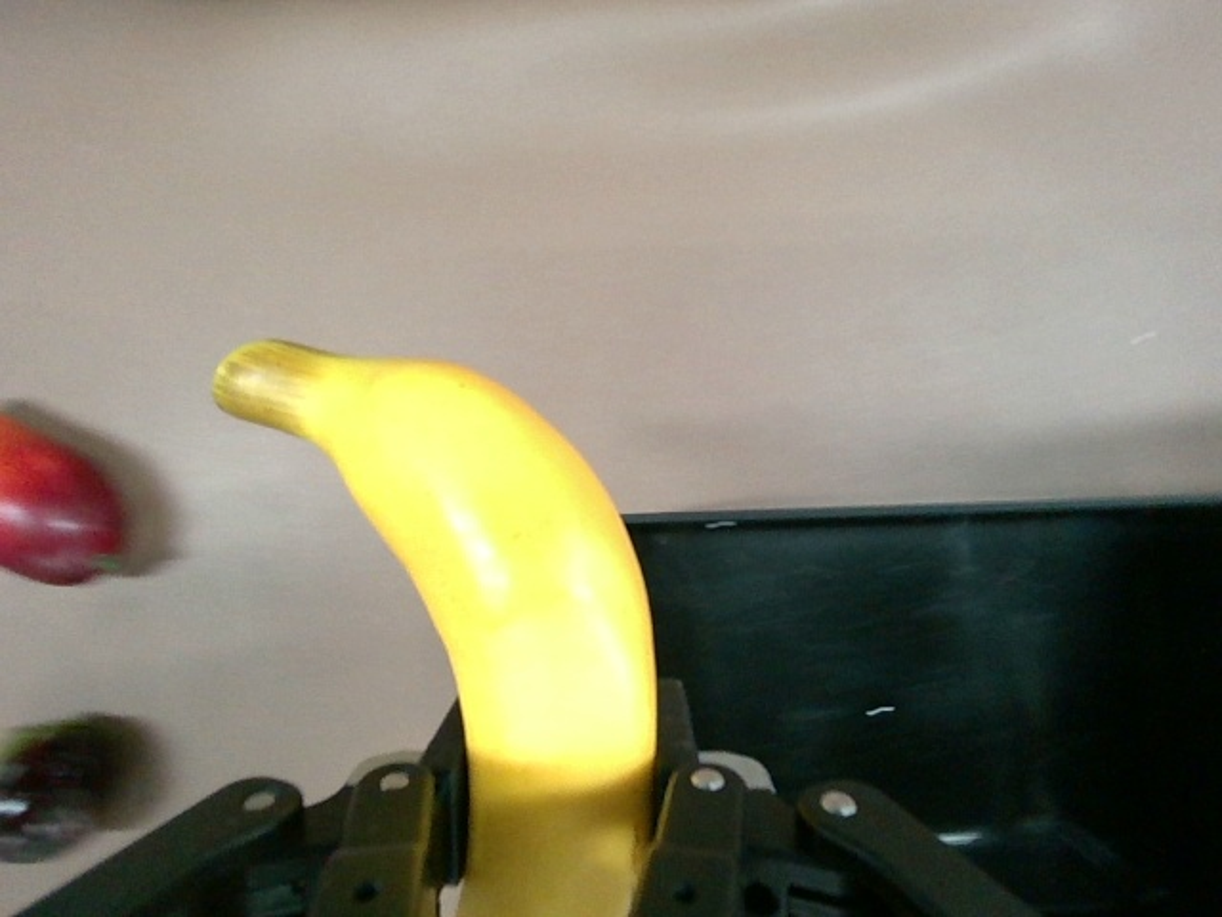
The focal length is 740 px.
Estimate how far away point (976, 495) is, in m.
0.401
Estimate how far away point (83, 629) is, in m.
0.400
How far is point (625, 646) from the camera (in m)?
0.130
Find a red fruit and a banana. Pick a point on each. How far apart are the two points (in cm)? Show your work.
Red fruit: at (62, 511), depth ≈ 35.1 cm
Banana: at (503, 526), depth ≈ 12.6 cm
Offset across the image ≈ 24.7 cm
Depth offset = 35.1 − 12.6 = 22.5 cm
Distance = √(offset across the image² + depth offset²) = √(24.7² + 22.5²) = 33.4 cm
